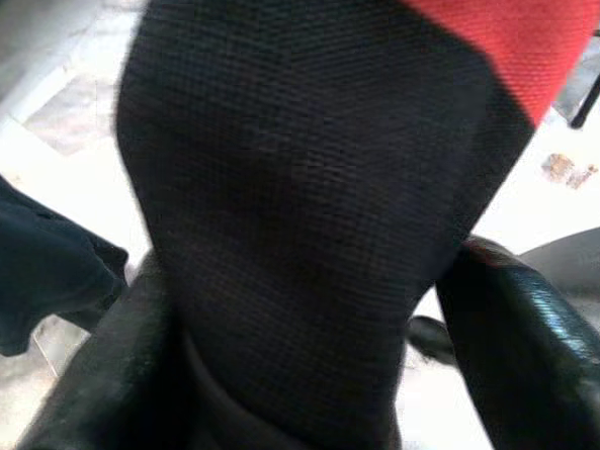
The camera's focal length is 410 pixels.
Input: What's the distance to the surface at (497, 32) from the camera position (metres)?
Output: 0.058 metres
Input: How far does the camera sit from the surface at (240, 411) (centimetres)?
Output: 5.6 centimetres
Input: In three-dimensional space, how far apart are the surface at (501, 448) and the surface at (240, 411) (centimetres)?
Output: 4.2 centimetres
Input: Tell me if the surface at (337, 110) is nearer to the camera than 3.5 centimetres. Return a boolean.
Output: false
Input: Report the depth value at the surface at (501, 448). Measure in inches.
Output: 2.5 inches
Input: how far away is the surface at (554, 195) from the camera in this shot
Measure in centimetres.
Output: 90.3 centimetres
